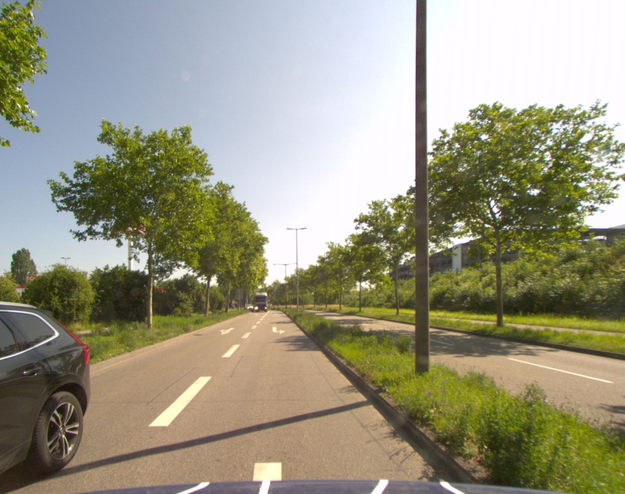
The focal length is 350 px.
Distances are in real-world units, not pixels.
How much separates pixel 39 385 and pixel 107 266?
30966mm

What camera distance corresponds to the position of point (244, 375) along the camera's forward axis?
7.69 meters

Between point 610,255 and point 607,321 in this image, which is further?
point 610,255

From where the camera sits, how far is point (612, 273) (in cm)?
2852

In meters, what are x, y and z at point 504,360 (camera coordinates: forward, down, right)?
(10.45, 3.33, 5.47)

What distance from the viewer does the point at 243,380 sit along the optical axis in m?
7.18

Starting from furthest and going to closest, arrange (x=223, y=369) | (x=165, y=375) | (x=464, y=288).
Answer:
(x=464, y=288), (x=223, y=369), (x=165, y=375)

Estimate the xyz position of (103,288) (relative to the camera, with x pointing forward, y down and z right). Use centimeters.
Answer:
(2458, 301, -1605)

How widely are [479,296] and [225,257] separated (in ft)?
92.1

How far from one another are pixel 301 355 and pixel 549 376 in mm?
6261

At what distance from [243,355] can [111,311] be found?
23417mm

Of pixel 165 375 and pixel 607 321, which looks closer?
pixel 165 375

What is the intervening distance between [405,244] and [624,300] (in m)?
14.9

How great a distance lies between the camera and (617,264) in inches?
1116

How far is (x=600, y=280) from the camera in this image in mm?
27512

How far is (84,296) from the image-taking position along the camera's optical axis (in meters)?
19.4

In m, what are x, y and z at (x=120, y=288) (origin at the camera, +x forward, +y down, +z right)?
(27.71, 3.39, -16.55)

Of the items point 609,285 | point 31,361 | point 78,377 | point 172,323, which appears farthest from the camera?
point 609,285

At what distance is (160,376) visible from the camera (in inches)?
294

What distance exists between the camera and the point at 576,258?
122ft

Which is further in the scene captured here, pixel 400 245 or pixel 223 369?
pixel 400 245

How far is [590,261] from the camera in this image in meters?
33.0

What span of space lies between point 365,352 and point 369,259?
25683 mm
